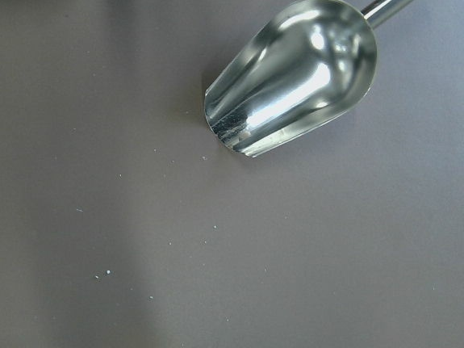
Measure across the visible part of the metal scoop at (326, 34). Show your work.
Real span ~ 9.1 cm
Opposite edges: (294, 2), (372, 80)
Span in the image = sqrt((372 - 294)**2 + (80 - 2)**2) = 110 px
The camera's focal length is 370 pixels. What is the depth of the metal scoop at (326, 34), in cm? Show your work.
Depth = focal length * real span / span in the image = 370 * 9.1 / 110 = 30.6 cm
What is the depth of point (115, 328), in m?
0.333
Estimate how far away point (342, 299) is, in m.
0.348
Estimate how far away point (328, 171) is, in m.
0.343
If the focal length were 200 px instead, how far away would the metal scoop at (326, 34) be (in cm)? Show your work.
Depth = focal length * real span / span in the image = 200 * 9.1 / 110 = 16.5 cm
